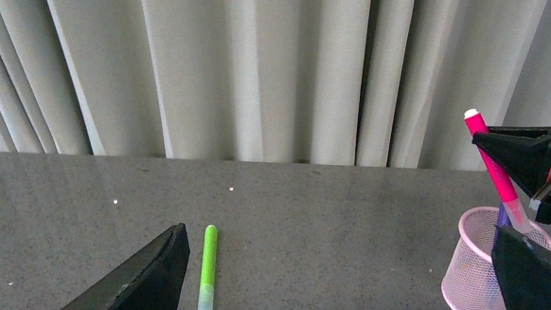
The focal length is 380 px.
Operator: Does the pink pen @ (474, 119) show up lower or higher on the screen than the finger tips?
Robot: Higher
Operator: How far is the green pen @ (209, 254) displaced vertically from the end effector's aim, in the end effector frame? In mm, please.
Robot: down by 256
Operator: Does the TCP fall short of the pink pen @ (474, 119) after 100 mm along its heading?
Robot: Yes
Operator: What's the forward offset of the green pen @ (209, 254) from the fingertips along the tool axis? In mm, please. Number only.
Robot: 261
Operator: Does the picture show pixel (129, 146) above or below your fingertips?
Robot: Above
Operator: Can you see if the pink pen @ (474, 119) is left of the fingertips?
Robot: No
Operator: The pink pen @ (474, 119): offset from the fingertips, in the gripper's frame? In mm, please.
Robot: right by 135, down by 58, forward by 212
